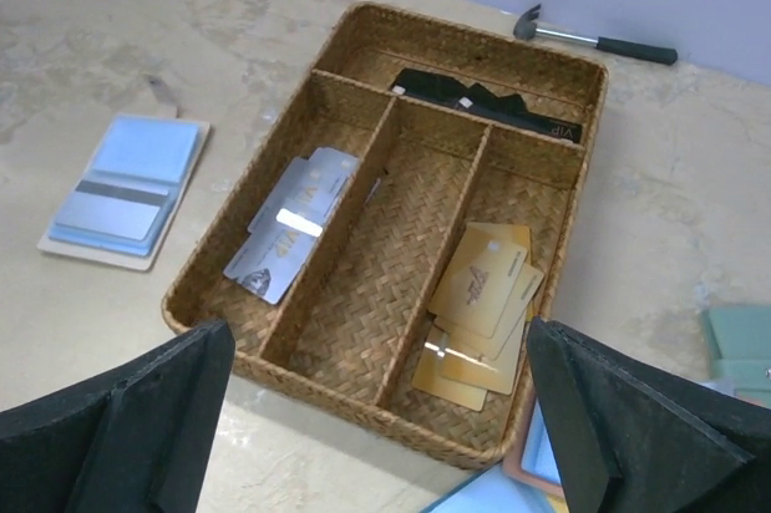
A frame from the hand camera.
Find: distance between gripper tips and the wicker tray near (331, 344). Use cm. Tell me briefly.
Around 28 cm to the wicker tray.
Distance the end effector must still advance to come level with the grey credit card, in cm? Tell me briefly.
Around 28 cm forward.
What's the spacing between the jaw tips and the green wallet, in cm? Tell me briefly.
roughly 37 cm
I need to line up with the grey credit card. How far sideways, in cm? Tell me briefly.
24 cm left.
